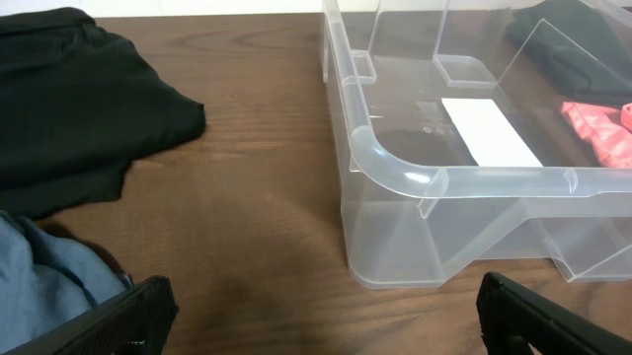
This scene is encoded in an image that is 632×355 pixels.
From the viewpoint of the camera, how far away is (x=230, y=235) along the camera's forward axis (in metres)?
0.252

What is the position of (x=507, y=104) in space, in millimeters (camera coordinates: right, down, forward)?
(239, -93, 402)

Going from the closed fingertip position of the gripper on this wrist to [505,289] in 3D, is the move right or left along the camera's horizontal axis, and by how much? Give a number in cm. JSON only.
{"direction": "right", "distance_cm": 4.8}

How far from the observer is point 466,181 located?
0.421ft

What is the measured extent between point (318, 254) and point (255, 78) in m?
0.262

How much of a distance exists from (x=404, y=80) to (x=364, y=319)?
31.6cm

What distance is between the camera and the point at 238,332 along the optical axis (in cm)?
20.5

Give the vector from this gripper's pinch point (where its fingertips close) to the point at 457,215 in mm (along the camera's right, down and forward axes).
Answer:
(73, -14, 69)

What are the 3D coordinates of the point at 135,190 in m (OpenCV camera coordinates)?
(-0.156, 0.011, 0.273)

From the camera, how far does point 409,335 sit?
0.212 m

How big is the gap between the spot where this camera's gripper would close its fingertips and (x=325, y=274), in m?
0.148

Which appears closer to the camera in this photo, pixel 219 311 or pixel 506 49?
pixel 219 311

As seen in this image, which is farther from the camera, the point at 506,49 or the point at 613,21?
the point at 506,49

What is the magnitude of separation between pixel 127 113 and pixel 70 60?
0.280 ft

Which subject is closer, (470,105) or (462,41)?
(470,105)

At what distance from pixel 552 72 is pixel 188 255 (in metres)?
0.430

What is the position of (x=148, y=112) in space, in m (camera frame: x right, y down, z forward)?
(-0.155, -0.059, 0.291)

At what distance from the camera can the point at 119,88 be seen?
0.294m

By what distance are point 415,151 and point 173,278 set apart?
251 mm

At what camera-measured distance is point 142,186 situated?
27.6cm

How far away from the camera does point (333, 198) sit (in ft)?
0.943

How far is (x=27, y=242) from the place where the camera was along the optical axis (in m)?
0.181

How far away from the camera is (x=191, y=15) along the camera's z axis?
1.730ft

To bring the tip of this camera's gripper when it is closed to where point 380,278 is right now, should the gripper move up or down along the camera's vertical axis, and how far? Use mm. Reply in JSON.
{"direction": "down", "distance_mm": 37}

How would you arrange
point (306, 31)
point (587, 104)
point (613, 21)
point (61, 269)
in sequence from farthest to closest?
1. point (306, 31)
2. point (587, 104)
3. point (613, 21)
4. point (61, 269)

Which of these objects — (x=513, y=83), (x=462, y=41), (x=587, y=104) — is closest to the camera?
(x=587, y=104)

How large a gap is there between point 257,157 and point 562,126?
13.98 inches
